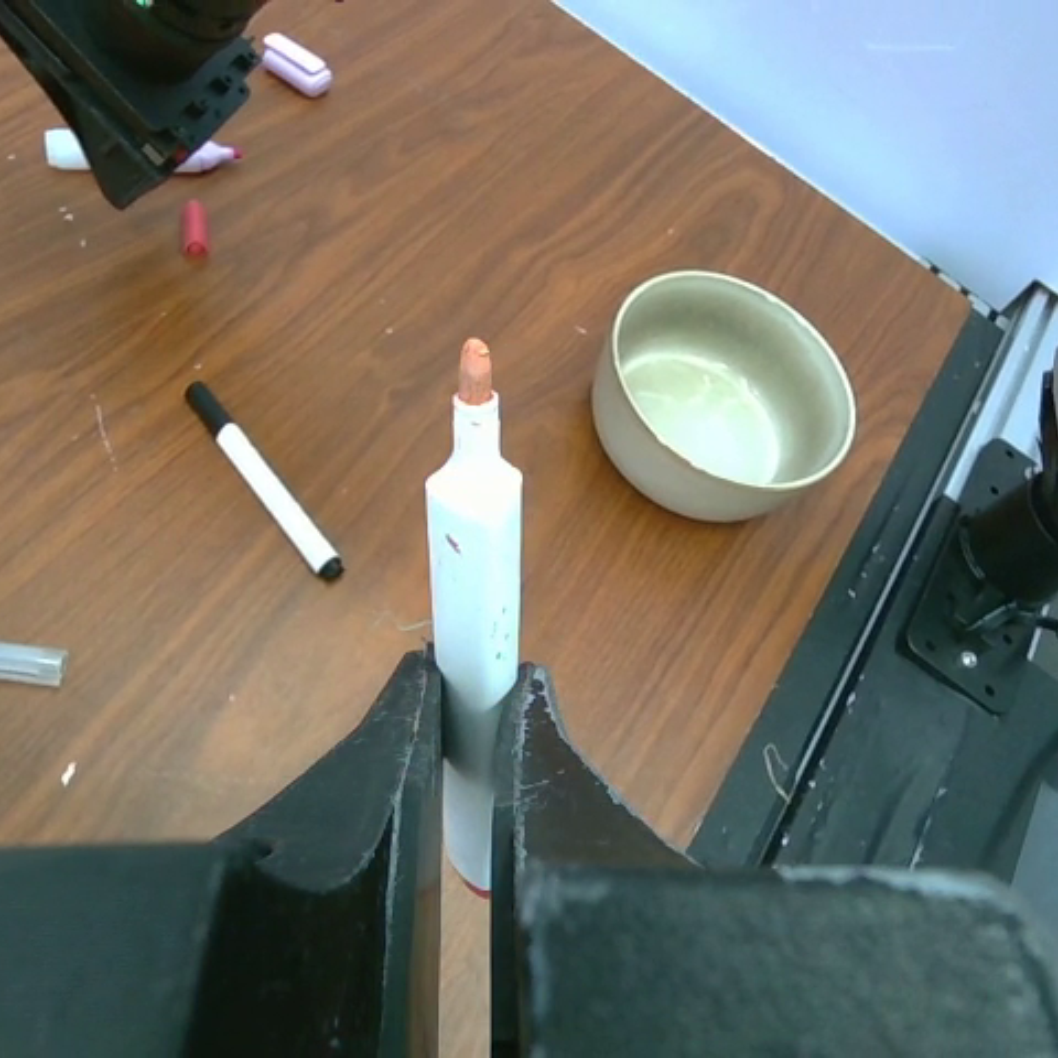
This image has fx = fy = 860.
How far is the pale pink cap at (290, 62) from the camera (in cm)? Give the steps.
Physical size ≈ 4.8 cm
Endpoints: (263, 45), (328, 87)
Apparent size = sqrt((328 - 263)^2 + (87 - 45)^2) = 77 px
Distance from the camera = focal length * physical size / apparent size = 860 * 4.8 / 77 = 53.6 cm
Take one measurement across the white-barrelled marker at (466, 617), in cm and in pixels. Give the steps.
Physical size ≈ 1.3 cm
Endpoints: (433, 617), (521, 617)
Apparent size = 521 - 433 = 88 px
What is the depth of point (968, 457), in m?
0.571
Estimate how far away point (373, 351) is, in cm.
47.6
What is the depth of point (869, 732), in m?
0.450
